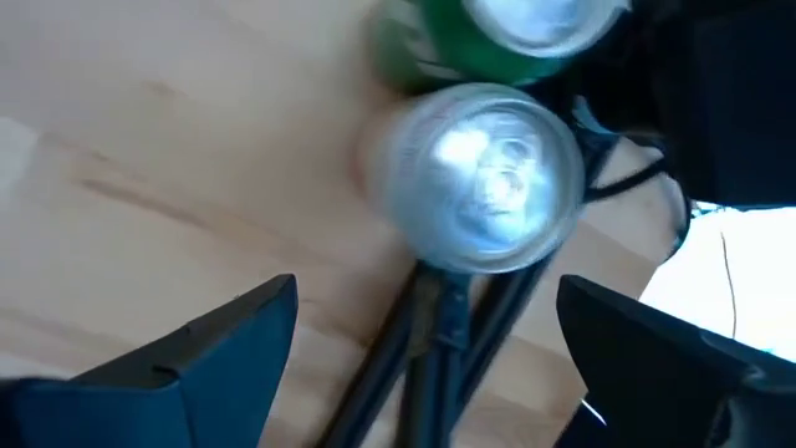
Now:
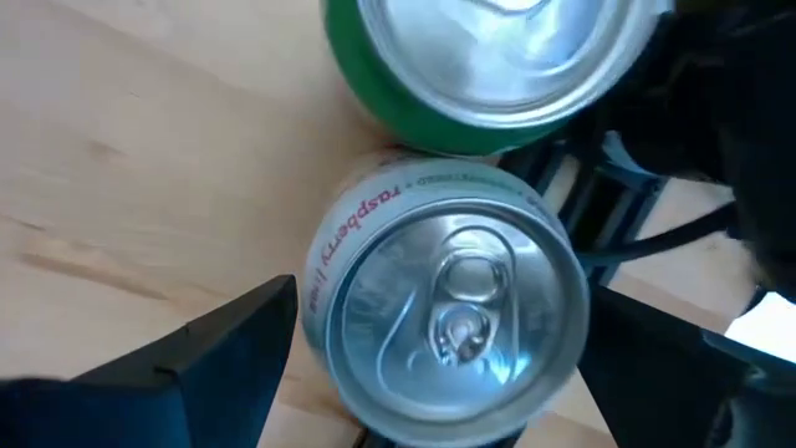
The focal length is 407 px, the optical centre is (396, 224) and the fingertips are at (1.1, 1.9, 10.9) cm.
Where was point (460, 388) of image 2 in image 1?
[497, 238]
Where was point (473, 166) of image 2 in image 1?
[505, 87]
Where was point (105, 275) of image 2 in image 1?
[152, 203]
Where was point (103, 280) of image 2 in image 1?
[151, 208]
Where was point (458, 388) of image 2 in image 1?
[495, 238]
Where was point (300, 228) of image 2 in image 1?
[326, 169]
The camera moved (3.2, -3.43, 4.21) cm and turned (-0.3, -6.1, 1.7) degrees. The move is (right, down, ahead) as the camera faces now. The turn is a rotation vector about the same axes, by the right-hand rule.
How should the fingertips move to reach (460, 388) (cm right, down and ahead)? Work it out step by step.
In image 1: (497, 238)
Lens distortion: small
Corrected for the turn = (497, 238) rotated by (0.3, 6.1, -1.7) degrees = (545, 233)
Shift in y = 233 − 388 = -155 px
Pixels from centre = 233 − 224 = 9 px
Depth = (focal length × move down − pixels from centre × move ahead) ÷ shift = (407 × (-3.43) − 9 × 4.21) ÷ (-155) = (-1396.01 − 37.89) ÷ (-155) = -1433.9 ÷ (-155) = 9.3 cm
Right of the camera = (x − centre x) × depth ÷ focal length = (460 − 396) × 9.3 ÷ 407 = 1.5 cm
Down from the camera = (y − centre y) × depth ÷ focal length = (388 − 224) × 9.3 ÷ 407 = 3.7 cm
From the fingertips = (right, down, depth) − fingertips = (1.5, 3.7, 9.3) − (1.1, 1.9, 10.9) = (0.4, 1.8, -1.6) cm
Is that point where the fingertips would close? maybe
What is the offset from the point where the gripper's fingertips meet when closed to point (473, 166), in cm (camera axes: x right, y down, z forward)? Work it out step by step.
In image 1: (505, 87)
Lens distortion: small
Corrected for the turn = (505, 87) rotated by (0.3, 6.1, -1.7) degrees = (549, 76)
Shift in y = 76 − 166 = -90 px
Pixels from centre = 76 − 224 = -148 px
Depth = (focal length × move down − pixels from centre × move ahead) ÷ shift = (407 × (-3.43) − (-148) × 4.21) ÷ (-90) = (-1396.01 − (-623.08)) ÷ (-90) = -772.93 ÷ (-90) = 8.6 cm
Right of the camera = (x − centre x) × depth ÷ focal length = (473 − 396) × 8.6 ÷ 407 = 1.6 cm
Down from the camera = (y − centre y) × depth ÷ focal length = (166 − 224) × 8.6 ÷ 407 = -1.2 cm
From the fingertips = (right, down, depth) − fingertips = (1.6, -1.2, 8.6) − (1.1, 1.9, 10.9) = (0.5, -3.1, -2.3) cm
Is that point where the fingertips would close? no
